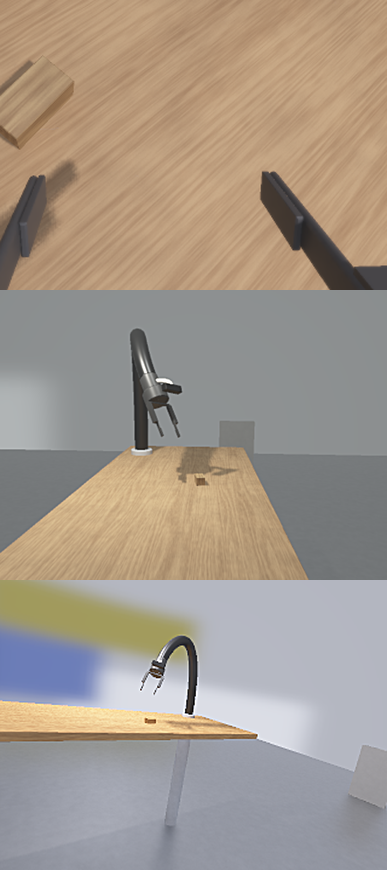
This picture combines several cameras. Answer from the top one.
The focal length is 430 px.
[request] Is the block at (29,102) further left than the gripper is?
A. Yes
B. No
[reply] A. Yes
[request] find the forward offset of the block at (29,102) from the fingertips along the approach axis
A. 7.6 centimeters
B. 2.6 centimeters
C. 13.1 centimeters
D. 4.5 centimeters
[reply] C. 13.1 centimeters
